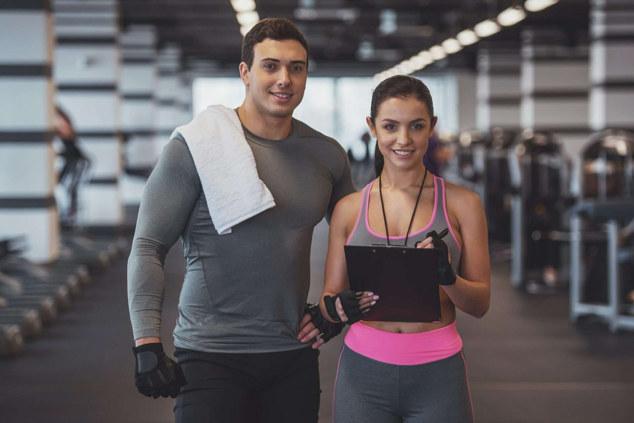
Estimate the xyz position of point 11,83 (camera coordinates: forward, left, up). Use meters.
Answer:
(7.83, 3.17, 1.33)

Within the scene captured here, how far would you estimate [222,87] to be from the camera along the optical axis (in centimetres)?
2730

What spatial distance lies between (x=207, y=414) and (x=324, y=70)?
25913mm

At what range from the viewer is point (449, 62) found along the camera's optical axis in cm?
2350

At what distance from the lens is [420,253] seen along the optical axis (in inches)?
67.1

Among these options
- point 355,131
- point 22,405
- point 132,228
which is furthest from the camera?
point 355,131

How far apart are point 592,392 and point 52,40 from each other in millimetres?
6670

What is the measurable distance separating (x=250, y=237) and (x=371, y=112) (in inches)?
17.8

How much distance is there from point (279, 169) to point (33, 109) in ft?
21.5

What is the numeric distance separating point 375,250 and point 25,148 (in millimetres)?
6927

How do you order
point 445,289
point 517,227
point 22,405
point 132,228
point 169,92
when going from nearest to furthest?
1. point 445,289
2. point 22,405
3. point 517,227
4. point 132,228
5. point 169,92

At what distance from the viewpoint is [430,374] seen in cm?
183

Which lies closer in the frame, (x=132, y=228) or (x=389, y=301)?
(x=389, y=301)

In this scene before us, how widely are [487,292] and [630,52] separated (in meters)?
8.43

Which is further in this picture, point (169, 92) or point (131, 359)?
point (169, 92)

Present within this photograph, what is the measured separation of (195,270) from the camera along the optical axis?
201cm

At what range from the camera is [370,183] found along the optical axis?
6.65ft

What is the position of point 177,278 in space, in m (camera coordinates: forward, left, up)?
(8.16, 1.51, -0.72)

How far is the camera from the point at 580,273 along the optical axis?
6.18 metres

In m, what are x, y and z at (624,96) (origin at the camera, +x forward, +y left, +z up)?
(9.28, -3.78, 1.41)

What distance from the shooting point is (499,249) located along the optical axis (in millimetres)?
9875

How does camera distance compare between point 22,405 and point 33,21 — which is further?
point 33,21

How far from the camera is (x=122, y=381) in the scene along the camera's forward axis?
4.47 meters
